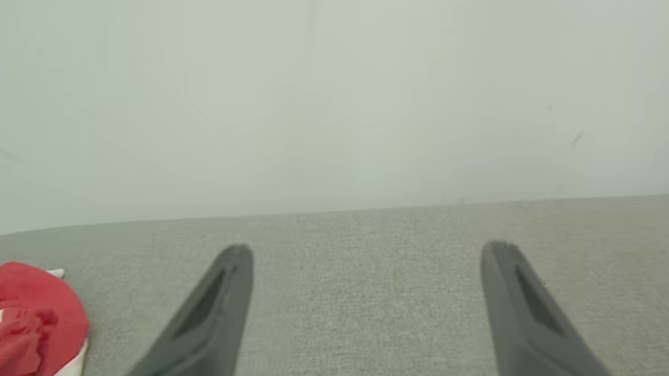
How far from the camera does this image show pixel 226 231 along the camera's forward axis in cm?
40.4

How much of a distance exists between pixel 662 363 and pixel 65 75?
54.0 cm

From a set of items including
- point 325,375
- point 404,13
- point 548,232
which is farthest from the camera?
point 404,13

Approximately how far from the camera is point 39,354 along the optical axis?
0.830ft

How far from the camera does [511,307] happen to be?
9.2 cm

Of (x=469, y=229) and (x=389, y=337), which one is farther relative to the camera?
(x=469, y=229)

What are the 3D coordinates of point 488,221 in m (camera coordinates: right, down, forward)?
(0.110, 0.024, 0.391)

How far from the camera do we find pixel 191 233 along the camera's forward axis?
1.331 ft

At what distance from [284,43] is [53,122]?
24.0 cm

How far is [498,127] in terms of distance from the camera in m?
0.568

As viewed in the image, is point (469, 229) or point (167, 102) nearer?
point (469, 229)

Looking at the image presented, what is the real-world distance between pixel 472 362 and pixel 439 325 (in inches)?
1.18

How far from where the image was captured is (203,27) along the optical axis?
0.533m

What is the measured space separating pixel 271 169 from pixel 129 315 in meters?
0.290

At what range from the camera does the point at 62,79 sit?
548 mm

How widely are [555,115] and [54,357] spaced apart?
0.493m

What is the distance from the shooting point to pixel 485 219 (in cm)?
39.5

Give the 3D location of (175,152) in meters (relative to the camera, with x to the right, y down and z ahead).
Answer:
(-0.158, -0.035, 0.573)

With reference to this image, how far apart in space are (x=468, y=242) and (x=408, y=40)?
249 millimetres

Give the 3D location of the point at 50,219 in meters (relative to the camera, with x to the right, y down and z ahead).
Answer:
(-0.298, 0.033, 0.595)

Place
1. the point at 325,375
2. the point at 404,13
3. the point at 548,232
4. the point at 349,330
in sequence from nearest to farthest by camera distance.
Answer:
the point at 325,375
the point at 349,330
the point at 548,232
the point at 404,13

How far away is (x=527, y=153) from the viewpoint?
1.895ft
